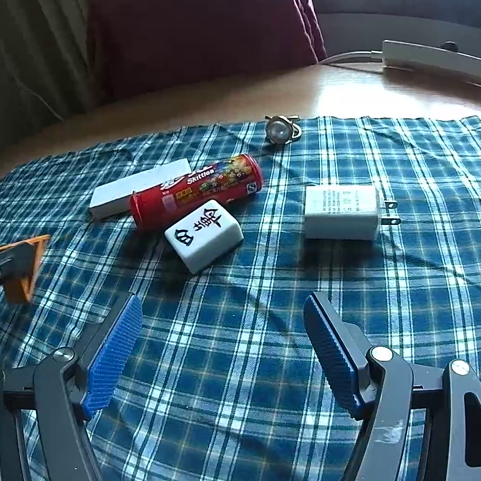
(1) Do you think the white box located at (203,236) is narrow enough for the gripper fingers if they open to 50 millimetres? Reply YES or NO.
Solution: YES
(2) Which way in the image, up or down, should the robot move the white box located at (203,236) to put it at the plaid cloth located at (224,406)?
Solution: Down
